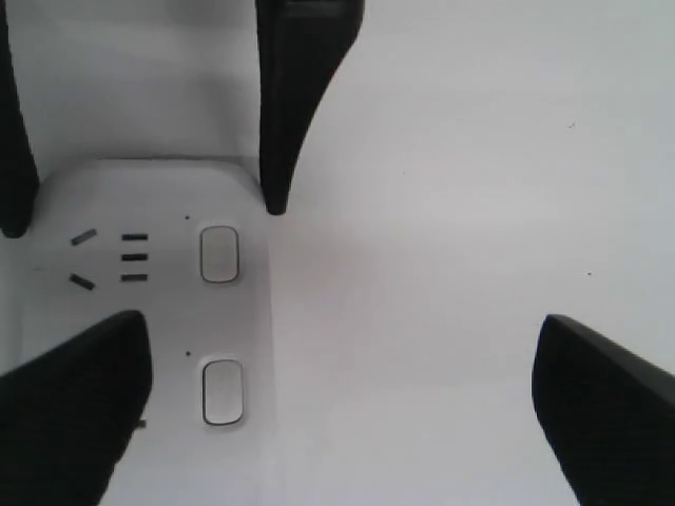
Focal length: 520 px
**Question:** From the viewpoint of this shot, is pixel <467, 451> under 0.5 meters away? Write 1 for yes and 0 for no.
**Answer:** 1

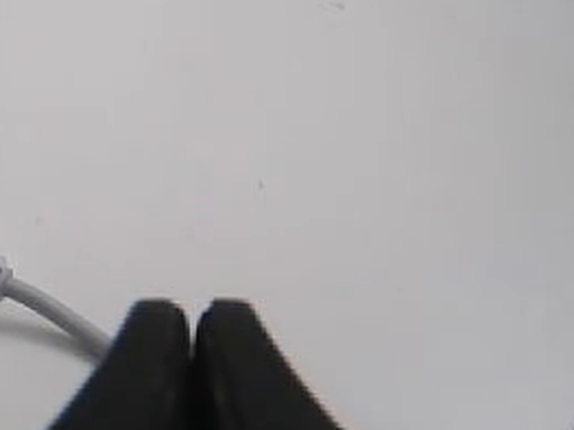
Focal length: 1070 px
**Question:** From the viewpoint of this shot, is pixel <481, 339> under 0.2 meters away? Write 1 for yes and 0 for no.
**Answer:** 0

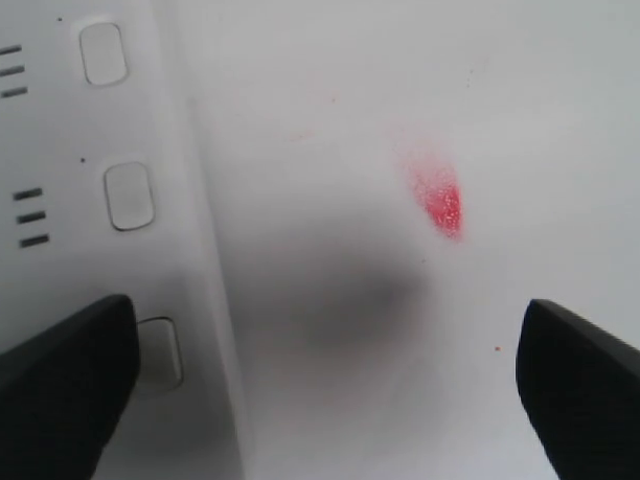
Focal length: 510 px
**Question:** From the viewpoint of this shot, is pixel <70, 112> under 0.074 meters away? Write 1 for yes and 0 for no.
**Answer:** 0

